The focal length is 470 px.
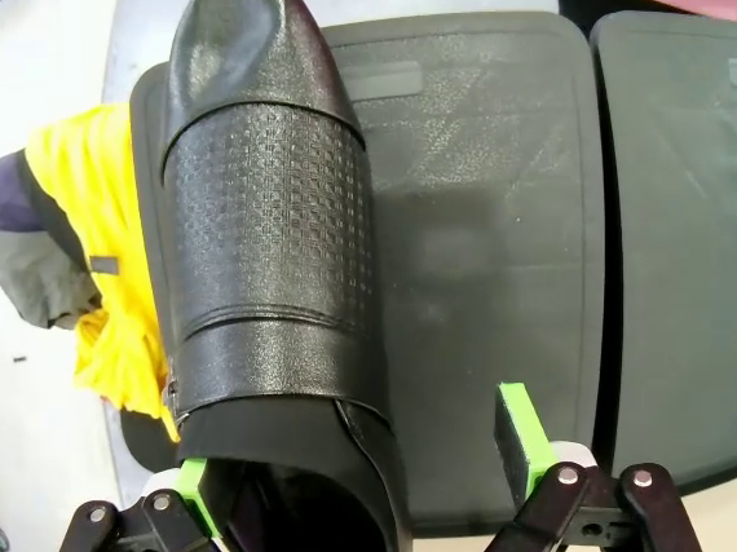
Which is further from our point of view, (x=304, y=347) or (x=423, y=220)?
(x=423, y=220)

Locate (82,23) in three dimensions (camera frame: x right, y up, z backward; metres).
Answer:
(-1.123, 0.994, -1.414)

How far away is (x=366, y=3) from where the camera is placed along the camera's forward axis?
45.15 inches

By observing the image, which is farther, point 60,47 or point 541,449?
point 60,47

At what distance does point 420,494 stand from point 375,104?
191 mm

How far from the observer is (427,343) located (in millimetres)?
207

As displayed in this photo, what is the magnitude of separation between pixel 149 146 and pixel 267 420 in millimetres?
153

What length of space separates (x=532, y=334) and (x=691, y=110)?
130mm

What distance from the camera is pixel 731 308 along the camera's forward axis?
18.8 centimetres

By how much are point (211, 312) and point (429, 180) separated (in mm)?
110

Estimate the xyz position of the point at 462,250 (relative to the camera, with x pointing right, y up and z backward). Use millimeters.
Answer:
(40, 11, -195)

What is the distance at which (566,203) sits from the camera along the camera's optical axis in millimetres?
185

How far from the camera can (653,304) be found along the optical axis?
0.630ft

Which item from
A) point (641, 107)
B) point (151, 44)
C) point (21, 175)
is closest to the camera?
point (641, 107)

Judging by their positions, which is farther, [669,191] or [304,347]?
[669,191]

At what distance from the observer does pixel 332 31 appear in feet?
0.60

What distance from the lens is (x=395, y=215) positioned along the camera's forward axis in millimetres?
196

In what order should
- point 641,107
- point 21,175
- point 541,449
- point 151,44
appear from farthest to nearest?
point 151,44 → point 21,175 → point 641,107 → point 541,449

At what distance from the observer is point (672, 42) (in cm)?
16.4

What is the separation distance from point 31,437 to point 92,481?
13.32 inches

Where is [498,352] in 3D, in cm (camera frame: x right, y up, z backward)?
(5.8, -3.4, -20.4)

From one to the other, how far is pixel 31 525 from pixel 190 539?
7.139 feet

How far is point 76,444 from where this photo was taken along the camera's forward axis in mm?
1377
